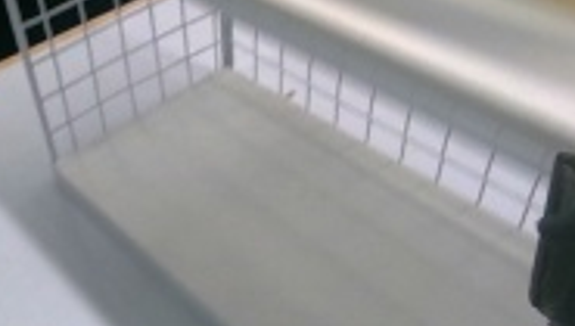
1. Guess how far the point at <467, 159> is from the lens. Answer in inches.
Around 17.0 in.
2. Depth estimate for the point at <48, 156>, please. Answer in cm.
The camera is 44.1 cm from the point at <48, 156>.
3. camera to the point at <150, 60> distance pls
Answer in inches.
It's about 20.4 in away.
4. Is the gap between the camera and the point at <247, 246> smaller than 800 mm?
Yes.
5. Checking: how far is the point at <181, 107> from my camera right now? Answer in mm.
The point at <181, 107> sits about 459 mm away.
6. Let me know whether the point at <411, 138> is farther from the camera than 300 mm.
Yes.
